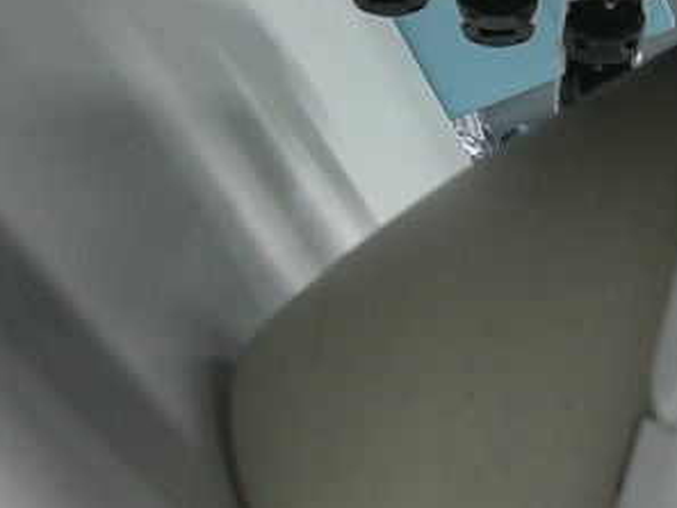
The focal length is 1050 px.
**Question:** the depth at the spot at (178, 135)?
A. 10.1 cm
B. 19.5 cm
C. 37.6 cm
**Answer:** B. 19.5 cm

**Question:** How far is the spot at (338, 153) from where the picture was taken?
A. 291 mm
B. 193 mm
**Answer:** A. 291 mm

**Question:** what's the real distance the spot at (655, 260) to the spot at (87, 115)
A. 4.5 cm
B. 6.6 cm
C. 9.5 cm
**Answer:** C. 9.5 cm

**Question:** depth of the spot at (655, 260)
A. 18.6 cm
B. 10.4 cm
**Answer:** B. 10.4 cm

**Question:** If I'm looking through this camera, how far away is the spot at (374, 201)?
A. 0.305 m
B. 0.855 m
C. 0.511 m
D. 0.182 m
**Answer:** A. 0.305 m

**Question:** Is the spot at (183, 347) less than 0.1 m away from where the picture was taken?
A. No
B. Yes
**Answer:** A. No

